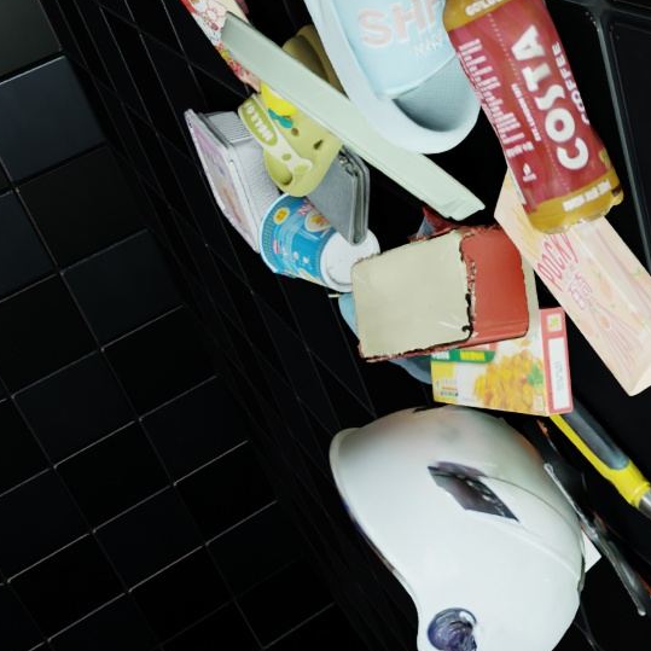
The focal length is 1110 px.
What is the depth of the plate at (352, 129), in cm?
79.7
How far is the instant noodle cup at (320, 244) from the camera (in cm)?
115.4
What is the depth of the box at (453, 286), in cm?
83.3
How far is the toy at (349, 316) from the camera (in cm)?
112.7
